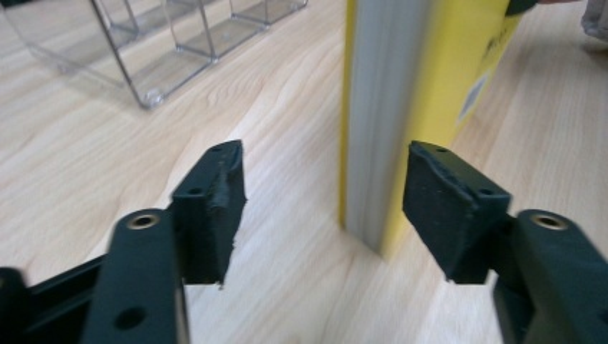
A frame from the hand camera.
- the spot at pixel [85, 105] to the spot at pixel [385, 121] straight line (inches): 9.3
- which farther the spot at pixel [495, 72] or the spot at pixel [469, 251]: spot at pixel [495, 72]
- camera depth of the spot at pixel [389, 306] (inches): 5.6
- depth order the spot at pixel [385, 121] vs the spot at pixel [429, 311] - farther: spot at pixel [429, 311]
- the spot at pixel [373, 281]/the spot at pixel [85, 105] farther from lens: spot at pixel [85, 105]
